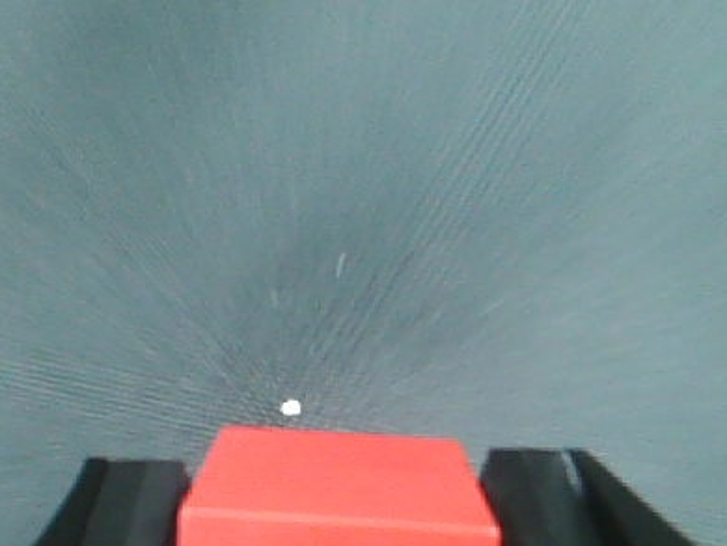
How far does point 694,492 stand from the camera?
20.9cm

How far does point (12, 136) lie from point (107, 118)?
0.83 inches

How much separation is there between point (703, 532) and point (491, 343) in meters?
0.06

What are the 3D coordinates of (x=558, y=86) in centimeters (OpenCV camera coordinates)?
(4.5, -4.3, 21.7)

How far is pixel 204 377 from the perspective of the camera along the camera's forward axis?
0.655ft

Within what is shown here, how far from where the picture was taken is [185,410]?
0.20 metres

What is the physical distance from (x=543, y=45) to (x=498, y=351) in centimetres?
7.2

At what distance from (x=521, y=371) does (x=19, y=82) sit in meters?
0.13

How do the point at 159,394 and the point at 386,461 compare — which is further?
the point at 159,394

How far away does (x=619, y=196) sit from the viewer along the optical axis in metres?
0.21

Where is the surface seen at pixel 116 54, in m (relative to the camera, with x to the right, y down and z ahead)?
(-0.056, -0.049, 0.207)

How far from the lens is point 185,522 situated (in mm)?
98

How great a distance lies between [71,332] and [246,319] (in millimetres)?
38

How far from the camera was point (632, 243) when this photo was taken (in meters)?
0.21

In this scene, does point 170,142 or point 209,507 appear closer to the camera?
point 209,507

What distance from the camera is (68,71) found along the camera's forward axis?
0.20 meters

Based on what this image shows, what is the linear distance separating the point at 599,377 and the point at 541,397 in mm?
14

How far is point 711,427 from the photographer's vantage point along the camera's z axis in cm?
21.1

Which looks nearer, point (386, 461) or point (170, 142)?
point (386, 461)

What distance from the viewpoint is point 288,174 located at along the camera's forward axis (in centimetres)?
20.7

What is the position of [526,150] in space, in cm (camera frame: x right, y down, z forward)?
(3.7, -2.8, 21.4)
